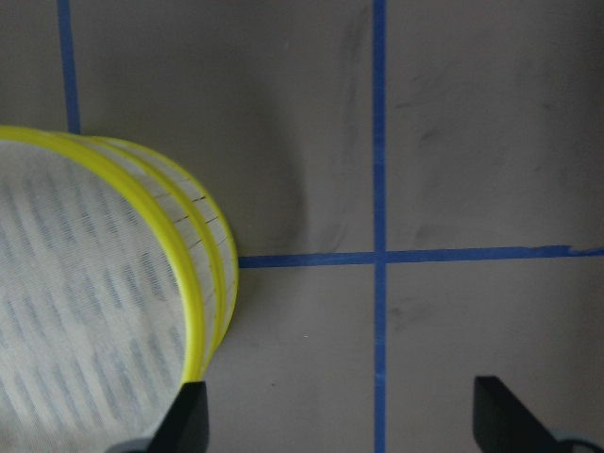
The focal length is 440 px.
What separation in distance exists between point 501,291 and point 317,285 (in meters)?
0.151

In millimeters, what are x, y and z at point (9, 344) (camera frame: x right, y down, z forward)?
(-192, 78, 279)

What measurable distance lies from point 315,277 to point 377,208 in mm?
76

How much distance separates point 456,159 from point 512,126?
49 millimetres

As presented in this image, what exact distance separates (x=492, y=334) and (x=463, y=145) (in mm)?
158

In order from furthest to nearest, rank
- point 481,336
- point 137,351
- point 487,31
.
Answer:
point 481,336
point 487,31
point 137,351

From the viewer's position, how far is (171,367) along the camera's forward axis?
276 millimetres

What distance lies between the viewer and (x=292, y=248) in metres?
0.356

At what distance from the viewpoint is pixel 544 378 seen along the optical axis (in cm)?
36.8

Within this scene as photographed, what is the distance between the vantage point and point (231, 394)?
377 mm

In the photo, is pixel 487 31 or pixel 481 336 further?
pixel 481 336

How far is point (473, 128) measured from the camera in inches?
13.29

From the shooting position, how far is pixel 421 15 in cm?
32.5

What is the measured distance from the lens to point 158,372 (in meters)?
0.277

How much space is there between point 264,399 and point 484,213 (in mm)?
242

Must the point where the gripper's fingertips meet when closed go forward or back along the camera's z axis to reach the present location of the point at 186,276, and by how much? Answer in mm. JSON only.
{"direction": "forward", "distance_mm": 77}

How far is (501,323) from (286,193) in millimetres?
208

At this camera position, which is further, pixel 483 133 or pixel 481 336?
pixel 481 336

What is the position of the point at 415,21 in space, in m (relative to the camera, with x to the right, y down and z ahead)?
(0.081, -0.152, 0.326)

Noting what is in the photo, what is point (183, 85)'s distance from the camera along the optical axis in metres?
0.338

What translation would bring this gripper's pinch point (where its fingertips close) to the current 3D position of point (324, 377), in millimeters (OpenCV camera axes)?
(3, 71, 213)

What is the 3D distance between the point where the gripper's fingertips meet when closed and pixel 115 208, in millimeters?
176

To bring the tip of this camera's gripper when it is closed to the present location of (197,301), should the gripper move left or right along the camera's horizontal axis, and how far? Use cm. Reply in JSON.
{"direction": "left", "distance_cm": 7.2}

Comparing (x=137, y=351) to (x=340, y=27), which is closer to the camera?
(x=137, y=351)

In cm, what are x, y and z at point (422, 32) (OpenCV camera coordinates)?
(8.6, -14.4, 32.7)

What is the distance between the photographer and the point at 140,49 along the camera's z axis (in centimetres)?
33.4

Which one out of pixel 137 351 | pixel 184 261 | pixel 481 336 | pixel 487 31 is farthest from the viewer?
pixel 481 336
